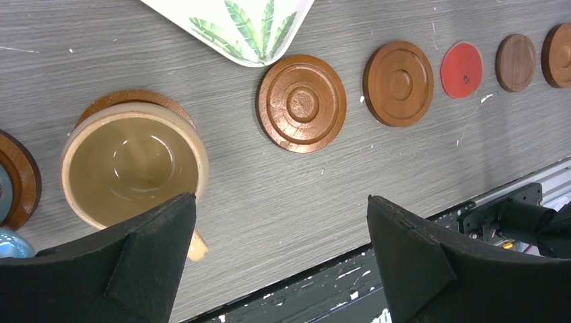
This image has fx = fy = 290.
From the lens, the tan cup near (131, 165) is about 264 mm away.
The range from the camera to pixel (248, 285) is 336 mm.
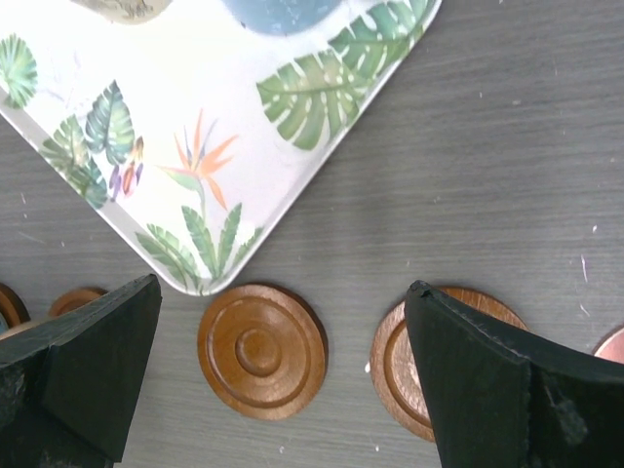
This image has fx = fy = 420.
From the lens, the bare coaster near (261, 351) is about 330 mm away.
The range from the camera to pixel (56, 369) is 81 mm.
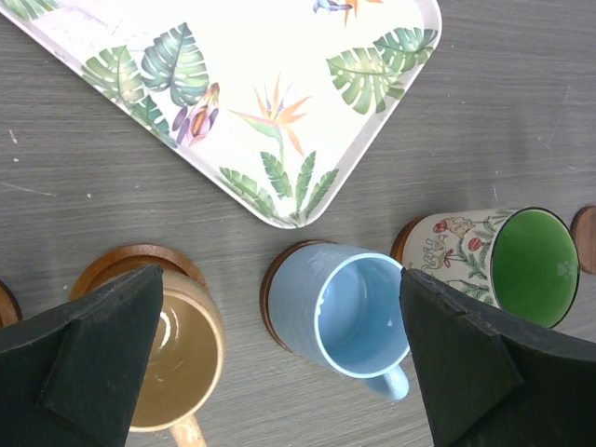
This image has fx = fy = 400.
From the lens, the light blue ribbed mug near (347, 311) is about 378 mm away.
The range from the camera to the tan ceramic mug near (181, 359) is 277 mm.
